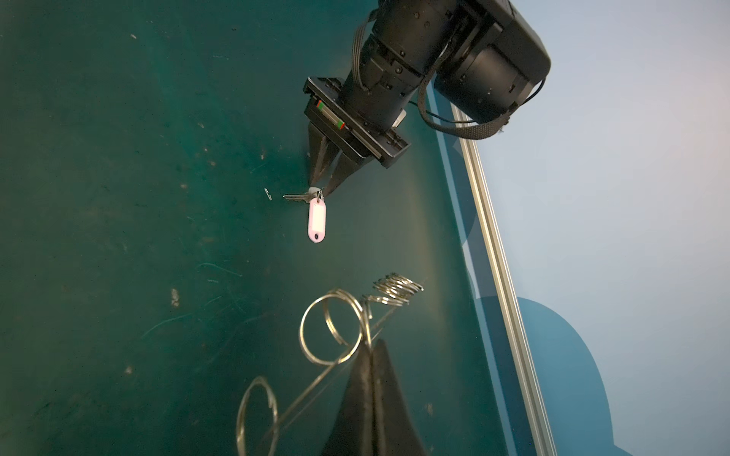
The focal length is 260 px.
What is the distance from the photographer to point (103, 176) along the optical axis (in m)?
0.168

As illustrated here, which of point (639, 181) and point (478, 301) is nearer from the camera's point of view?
point (639, 181)

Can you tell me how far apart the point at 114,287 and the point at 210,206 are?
0.077 m

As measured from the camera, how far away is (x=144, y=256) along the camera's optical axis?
0.568ft

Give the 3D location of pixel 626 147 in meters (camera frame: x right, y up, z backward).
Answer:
(0.479, 0.104, -0.470)

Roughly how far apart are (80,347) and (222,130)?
17.2cm

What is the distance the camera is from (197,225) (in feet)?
0.663

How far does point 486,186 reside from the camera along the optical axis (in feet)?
1.898

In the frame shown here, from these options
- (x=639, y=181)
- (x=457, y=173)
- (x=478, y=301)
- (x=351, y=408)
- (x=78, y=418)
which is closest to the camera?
(x=351, y=408)

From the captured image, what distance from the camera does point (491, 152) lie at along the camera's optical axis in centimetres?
62.0

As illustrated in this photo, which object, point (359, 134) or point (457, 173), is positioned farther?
point (457, 173)

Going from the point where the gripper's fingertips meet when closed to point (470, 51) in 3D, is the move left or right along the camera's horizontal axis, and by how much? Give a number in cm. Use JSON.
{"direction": "right", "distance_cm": 7.7}

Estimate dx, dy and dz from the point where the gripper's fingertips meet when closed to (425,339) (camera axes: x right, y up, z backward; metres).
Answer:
(0.093, -0.143, -0.307)

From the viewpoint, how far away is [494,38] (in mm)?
177

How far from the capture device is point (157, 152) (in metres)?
0.194

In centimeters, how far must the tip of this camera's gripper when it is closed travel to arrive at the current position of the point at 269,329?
16.2

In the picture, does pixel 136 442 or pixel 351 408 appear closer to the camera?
pixel 351 408

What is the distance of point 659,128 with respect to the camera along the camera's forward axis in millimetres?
444

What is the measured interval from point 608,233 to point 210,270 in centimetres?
63.8

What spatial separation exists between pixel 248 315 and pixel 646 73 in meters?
0.723

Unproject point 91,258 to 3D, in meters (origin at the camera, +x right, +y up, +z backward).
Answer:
(-0.167, -0.029, -0.154)

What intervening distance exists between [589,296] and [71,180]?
2.333 ft

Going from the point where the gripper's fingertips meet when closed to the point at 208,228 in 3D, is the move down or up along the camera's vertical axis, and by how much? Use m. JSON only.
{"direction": "up", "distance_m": 0.035}

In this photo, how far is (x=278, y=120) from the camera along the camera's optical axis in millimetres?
290

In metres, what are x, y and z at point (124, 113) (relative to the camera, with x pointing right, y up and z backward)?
(-0.176, 0.064, -0.184)

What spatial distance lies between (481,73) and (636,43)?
0.531 m

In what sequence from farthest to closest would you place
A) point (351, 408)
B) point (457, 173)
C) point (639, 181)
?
point (457, 173) → point (639, 181) → point (351, 408)
